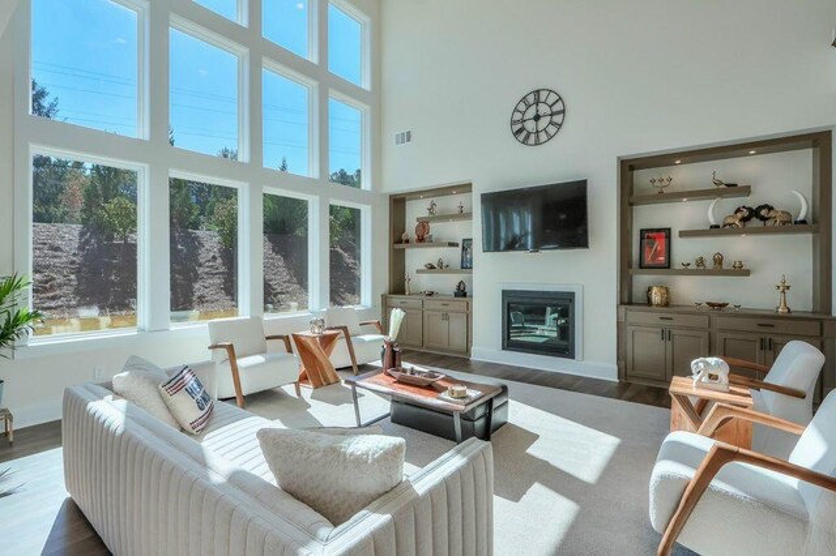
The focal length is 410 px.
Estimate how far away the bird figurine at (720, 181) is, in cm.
469.9
